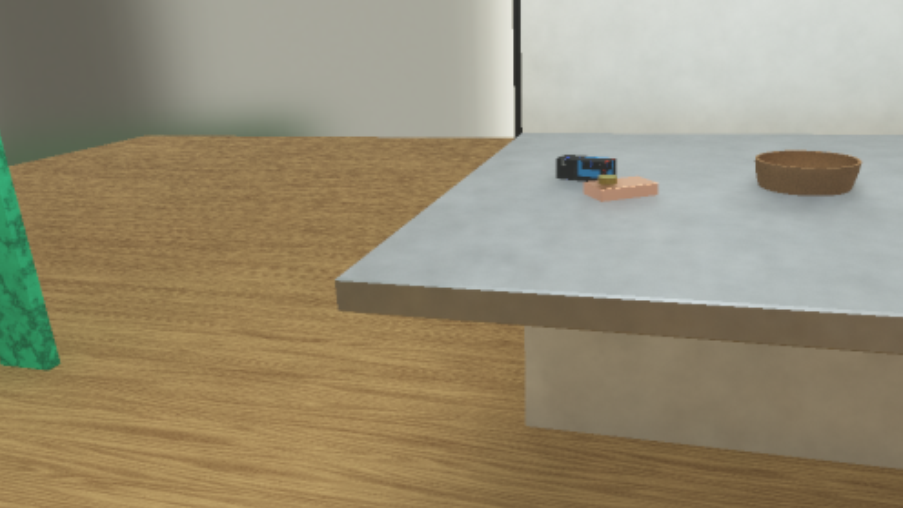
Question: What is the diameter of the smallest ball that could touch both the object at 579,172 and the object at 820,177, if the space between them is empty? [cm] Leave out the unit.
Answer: 15.9

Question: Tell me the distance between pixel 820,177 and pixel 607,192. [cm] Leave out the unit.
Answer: 22.5

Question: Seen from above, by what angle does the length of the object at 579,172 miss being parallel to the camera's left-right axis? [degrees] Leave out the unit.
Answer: 37

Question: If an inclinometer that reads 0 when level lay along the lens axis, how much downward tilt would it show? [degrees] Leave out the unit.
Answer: 18

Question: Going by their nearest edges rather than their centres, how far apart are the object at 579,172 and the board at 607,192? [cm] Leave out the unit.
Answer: 3.2

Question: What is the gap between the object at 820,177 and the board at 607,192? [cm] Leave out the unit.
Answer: 12.0

